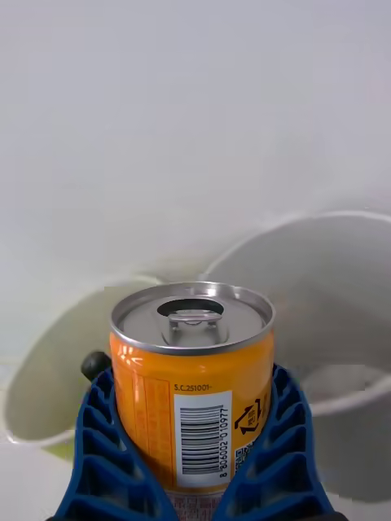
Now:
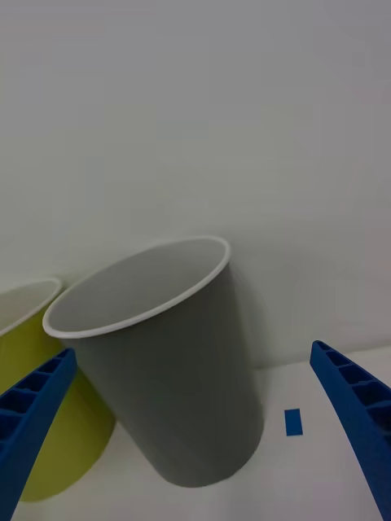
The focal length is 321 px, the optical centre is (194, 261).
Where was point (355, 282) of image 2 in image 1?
out of view
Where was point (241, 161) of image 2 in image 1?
out of view
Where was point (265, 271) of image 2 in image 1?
out of view
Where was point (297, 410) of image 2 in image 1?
out of view
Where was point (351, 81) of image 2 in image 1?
out of view
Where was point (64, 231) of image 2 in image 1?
[165, 235]
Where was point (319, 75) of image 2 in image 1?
out of view
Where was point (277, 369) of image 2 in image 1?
out of view
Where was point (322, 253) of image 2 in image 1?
out of view
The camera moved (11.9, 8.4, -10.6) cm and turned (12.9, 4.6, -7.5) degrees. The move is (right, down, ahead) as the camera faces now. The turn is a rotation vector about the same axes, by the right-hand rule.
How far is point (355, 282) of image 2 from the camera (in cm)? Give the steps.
Same point in image 1: out of view, so can't triangulate
Estimated depth ≈ 42.6 cm
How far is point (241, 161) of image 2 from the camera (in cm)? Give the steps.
Same point in image 1: out of view, so can't triangulate
Estimated depth ≈ 37.7 cm
